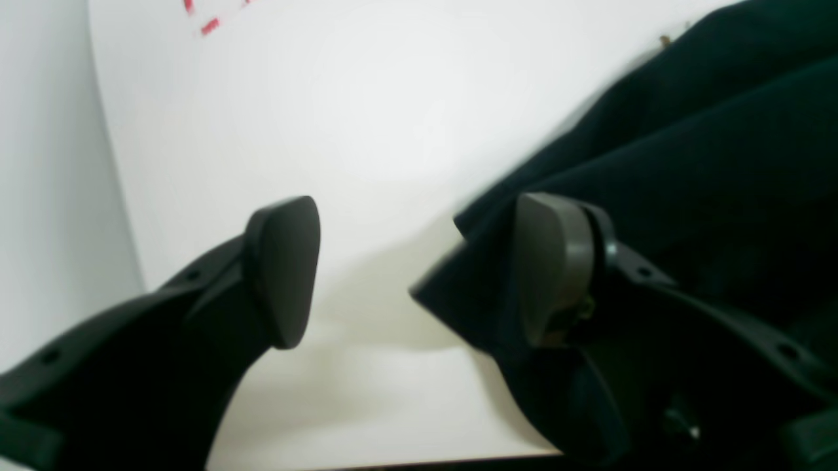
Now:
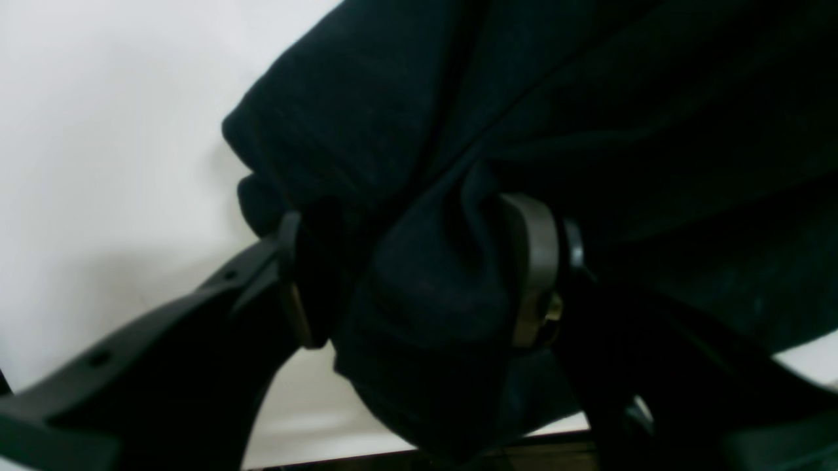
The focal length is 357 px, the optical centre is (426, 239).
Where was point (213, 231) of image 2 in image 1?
[372, 282]
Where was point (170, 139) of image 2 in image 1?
[355, 220]
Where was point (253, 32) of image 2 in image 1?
[424, 162]
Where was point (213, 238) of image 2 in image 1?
[371, 287]
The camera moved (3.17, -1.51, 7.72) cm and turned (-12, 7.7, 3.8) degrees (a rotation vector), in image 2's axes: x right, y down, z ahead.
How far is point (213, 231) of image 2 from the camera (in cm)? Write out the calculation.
Match in image 1: (372, 282)
Lens distortion: small
Without the rotation = (372, 282) rotated by (12, -7.7, -3.8) degrees = (322, 212)
Disparity in x = 322 - 213 = 109 px
Pixels from centre = 322 - 426 = -104 px
Depth = (focal length * move right - pixels from centre * move ahead) / disparity = (357 * 3.17 - (-104) * 7.72) / 109 = (1131.69 - (-802.88)) / 109 = 1934.57 / 109 = 17.7 cm
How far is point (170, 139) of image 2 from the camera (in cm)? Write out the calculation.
Match in image 1: (355, 220)
Lens distortion: small
Without the rotation = (355, 220) rotated by (12, -7.7, -3.8) degrees = (296, 148)
Disparity in x = 296 - 170 = 126 px
Pixels from centre = 296 - 426 = -130 px
Depth = (focal length * move right - pixels from centre * move ahead) / disparity = (357 * 3.17 - (-130) * 7.72) / 126 = (1131.69 - (-1003.6)) / 126 = 2135.29 / 126 = 16.9 cm
